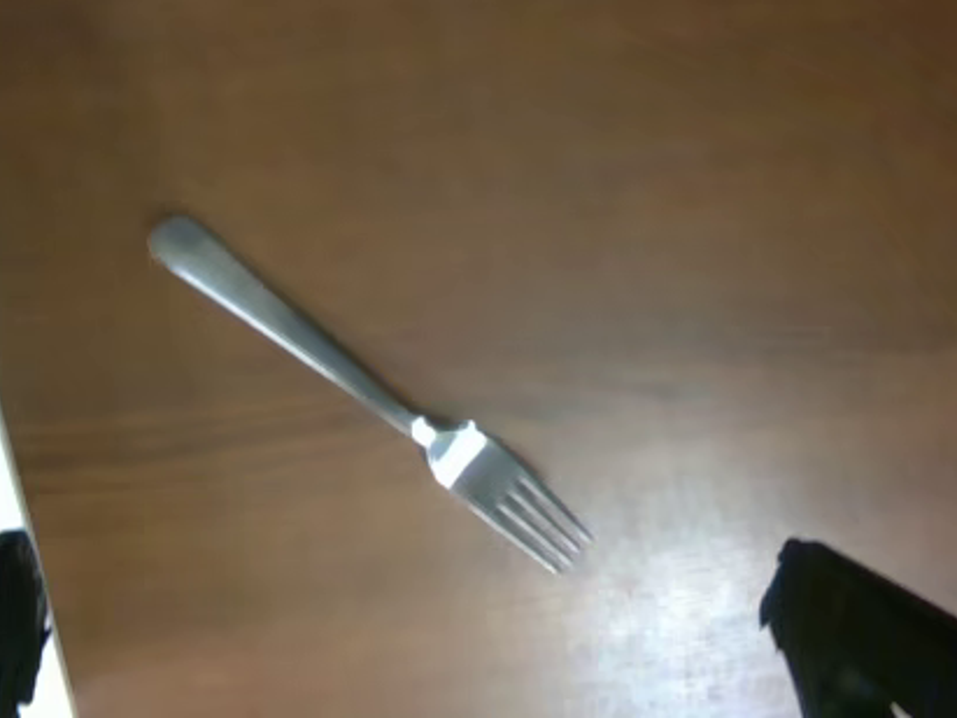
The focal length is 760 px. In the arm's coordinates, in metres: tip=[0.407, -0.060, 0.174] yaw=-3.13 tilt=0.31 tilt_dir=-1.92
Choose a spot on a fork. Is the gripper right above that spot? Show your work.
Fork: at (476, 469)
Spot straight below the gripper: (352, 323)
Error right in the image ≈ 0.046 m
Error up in the image ≈ -0.058 m
Image right, in the arm's axes = (cos(yaw), sin(yaw)) = (cos(-3.13), sin(-3.13)) = (-1.000, -0.012)
Image up, in the arm's axes = (-sin(yaw), cos(yaw)) = (0.012, -1.000)
Move = error right × image right + error up × image up = 0.046 × (-1.000, -0.012) + (-0.058) × (0.012, -1.000) = (-0.047, 0.057) m
New position = tip + move = (0.407, -0.060) + (-0.047, 0.057) = (0.360, -0.003) m
Length of the move = √((-0.047)² + 0.057²) = 0.074 m
Lined up (within 0.02 m)? 0.074 ≥ 0.02, so no
